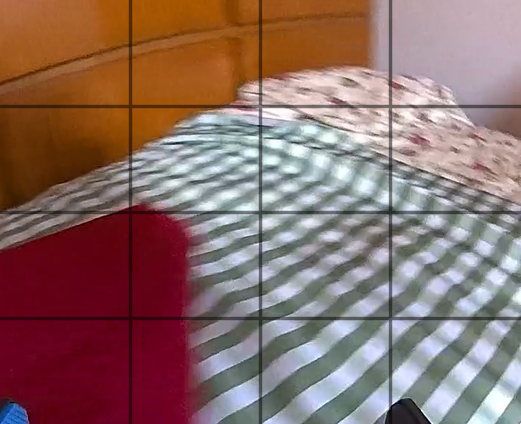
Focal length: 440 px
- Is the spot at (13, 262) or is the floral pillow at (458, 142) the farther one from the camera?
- the floral pillow at (458, 142)
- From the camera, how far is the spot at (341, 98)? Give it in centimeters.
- 64.2 cm
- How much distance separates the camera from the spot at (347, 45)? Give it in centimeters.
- 84.3 cm
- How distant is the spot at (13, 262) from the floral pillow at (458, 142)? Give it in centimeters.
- 57.9 cm
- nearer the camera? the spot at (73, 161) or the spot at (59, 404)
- the spot at (59, 404)
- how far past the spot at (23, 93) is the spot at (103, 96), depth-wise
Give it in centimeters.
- 7.8 cm
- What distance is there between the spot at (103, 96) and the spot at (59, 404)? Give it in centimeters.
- 47.3 cm
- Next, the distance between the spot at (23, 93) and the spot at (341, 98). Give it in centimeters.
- 43.8 cm
